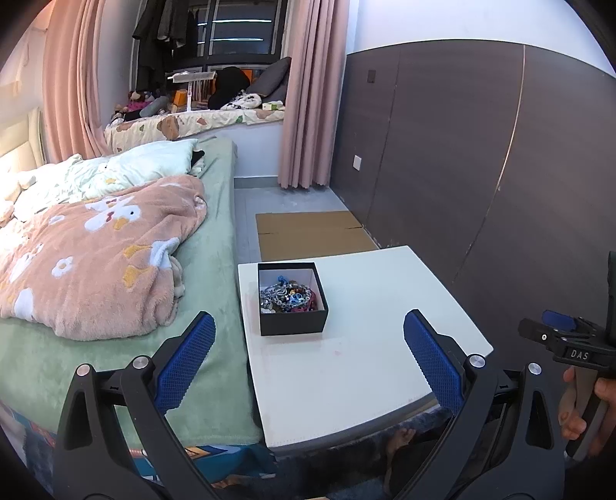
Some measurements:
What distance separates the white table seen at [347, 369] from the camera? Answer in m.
0.330 m

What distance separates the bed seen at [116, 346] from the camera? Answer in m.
0.281 m

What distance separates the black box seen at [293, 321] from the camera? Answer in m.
0.354 m

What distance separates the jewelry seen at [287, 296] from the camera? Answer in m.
0.405 m

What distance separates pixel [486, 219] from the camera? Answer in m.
0.666 m

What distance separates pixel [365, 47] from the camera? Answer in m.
1.210 m

